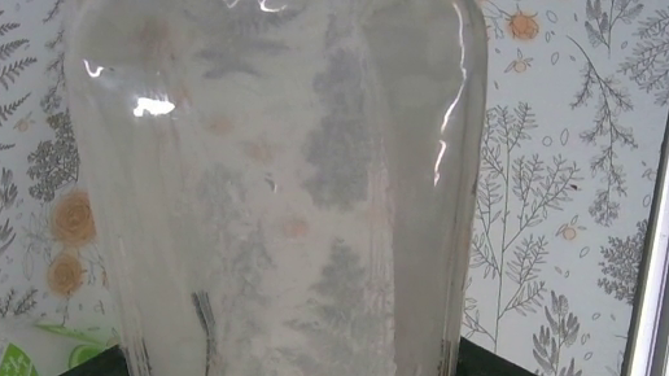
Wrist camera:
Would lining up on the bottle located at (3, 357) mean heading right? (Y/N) N.
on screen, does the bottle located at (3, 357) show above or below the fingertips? Below.
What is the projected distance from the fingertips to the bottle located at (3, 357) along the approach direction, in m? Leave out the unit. 0.059
